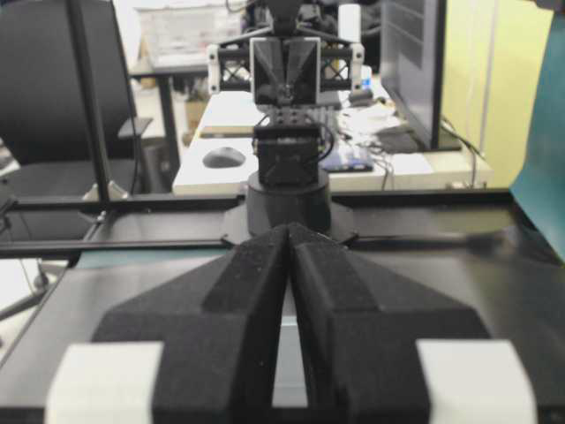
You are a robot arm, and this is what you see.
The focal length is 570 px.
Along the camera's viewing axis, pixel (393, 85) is 1.394 m out.
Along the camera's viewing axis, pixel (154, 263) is 0.753 m out.
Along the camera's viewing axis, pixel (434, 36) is 0.990 m out.
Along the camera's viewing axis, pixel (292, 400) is 0.540 m out.
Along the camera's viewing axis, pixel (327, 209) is 0.782 m out.
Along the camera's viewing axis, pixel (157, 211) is 0.900 m out.
